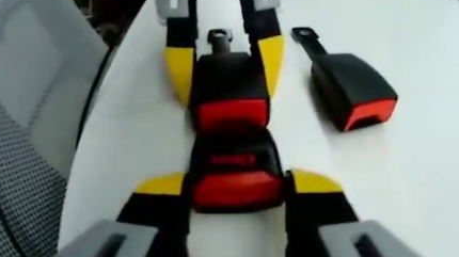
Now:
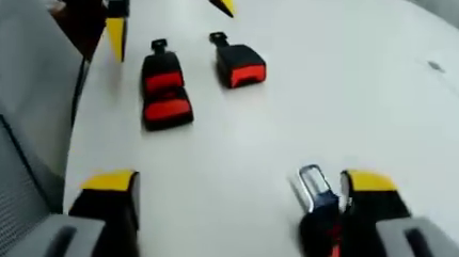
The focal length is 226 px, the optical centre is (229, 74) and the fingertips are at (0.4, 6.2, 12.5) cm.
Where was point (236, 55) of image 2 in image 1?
[355, 81]
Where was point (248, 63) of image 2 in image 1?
[375, 97]
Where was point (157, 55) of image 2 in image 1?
[216, 55]
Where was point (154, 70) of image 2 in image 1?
[219, 91]
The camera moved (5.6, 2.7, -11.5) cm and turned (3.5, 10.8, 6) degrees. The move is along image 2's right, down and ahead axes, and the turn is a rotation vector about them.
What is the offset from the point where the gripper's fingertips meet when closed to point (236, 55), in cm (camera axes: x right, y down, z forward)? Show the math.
In image 1: (355, 81)
Lens distortion: too large to triangulate
Depth by eye: about 28.5 cm
Right of the camera = (x - centre x) * depth / focal length = (236 - 229) * 28.5 / 226 = 0.9 cm
Down from the camera = (y - centre y) * depth / focal length = (55 - 74) * 28.5 / 226 = -2.4 cm
From the fingertips = (right, down, depth) - fingertips = (0.9, -2.4, 28.5) - (0.4, 6.2, 12.5) = (0.5, -8.6, 16.0) cm
Would closing now pinch that exact spot? no
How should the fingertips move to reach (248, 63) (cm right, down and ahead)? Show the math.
In image 1: (375, 97)
Lens distortion: too large to triangulate
Depth by eye: about 26.7 cm
Right of the camera = (x - centre x) * depth / focal length = (248 - 229) * 26.7 / 226 = 2.2 cm
Down from the camera = (y - centre y) * depth / focal length = (63 - 74) * 26.7 / 226 = -1.3 cm
From the fingertips = (right, down, depth) - fingertips = (2.2, -1.3, 26.7) - (0.4, 6.2, 12.5) = (1.8, -7.5, 14.2) cm
Would closing now pinch that exact spot? no
